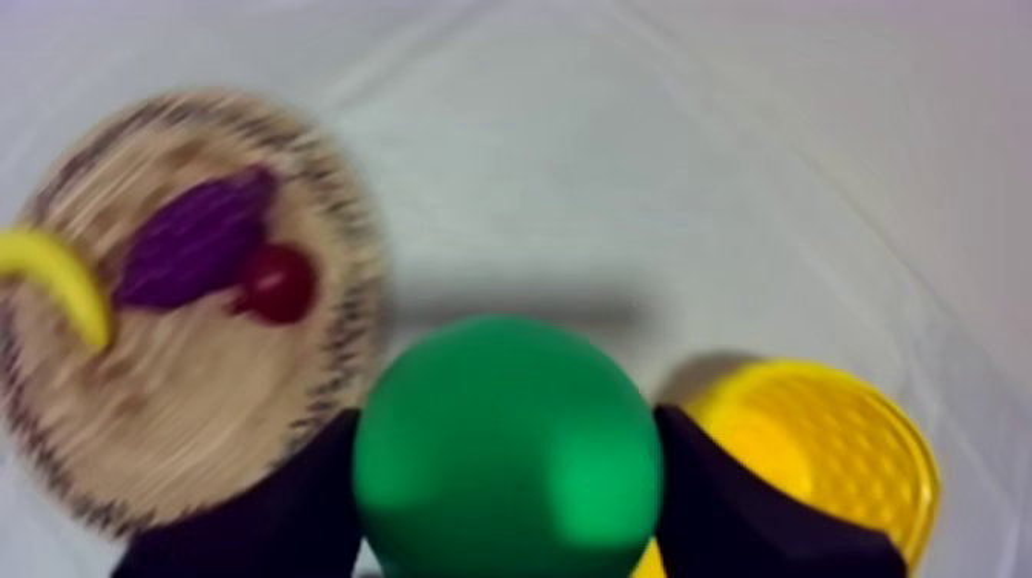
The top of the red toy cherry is 4.4 cm above the work surface.
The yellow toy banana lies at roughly 28.9 cm from the camera.
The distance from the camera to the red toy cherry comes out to 30.4 cm.
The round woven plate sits 31.8 cm from the camera.
